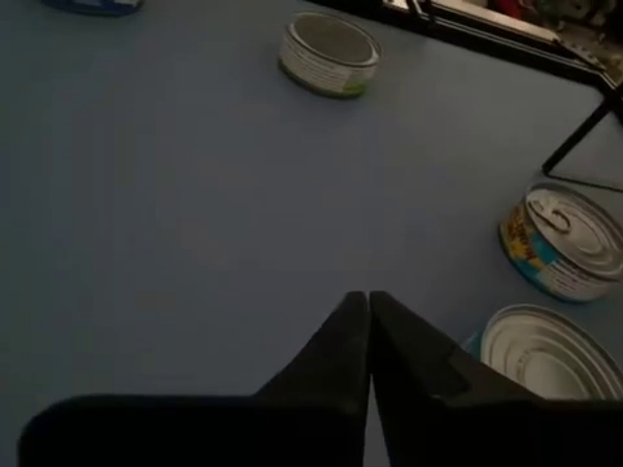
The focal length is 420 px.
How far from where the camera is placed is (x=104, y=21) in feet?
1.08

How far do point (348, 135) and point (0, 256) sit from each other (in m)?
0.23

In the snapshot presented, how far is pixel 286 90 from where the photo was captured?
34.0cm

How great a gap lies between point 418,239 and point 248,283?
119 mm

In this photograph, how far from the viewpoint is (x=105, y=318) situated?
18.5 cm

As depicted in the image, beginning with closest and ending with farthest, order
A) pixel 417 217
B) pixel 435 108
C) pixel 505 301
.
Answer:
pixel 505 301
pixel 417 217
pixel 435 108

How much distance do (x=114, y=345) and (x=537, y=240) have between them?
24.5 centimetres

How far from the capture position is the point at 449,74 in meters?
0.45

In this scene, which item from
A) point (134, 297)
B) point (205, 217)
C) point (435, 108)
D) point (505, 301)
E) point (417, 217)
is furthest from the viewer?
point (435, 108)

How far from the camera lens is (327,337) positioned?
3.02 inches

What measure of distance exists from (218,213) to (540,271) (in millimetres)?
204

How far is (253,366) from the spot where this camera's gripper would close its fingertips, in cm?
9.9

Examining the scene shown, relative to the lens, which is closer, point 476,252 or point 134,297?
point 134,297

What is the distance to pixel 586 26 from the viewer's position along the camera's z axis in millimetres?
3332

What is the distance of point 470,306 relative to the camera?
0.25m

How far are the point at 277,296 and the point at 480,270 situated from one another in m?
0.14

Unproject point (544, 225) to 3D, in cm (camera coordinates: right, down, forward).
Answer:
(15.2, -0.6, 27.0)

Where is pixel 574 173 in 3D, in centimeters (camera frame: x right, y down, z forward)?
(25.3, -5.8, 39.6)

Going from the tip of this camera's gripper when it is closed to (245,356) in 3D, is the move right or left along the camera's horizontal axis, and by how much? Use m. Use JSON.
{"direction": "left", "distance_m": 0.043}

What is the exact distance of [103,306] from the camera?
18.8cm

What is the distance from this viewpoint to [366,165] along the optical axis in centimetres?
30.7

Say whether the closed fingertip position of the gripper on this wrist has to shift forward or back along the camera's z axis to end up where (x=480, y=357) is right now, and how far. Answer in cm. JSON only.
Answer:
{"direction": "forward", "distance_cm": 7.7}

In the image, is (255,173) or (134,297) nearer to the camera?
(134,297)

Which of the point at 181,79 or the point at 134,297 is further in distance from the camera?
the point at 181,79

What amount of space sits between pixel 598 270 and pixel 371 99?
221 mm

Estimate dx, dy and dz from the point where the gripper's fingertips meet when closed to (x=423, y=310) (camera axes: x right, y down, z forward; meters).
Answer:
(0.050, 0.025, 0.129)

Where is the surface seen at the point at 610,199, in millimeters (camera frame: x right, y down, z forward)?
(281, -32, 384)
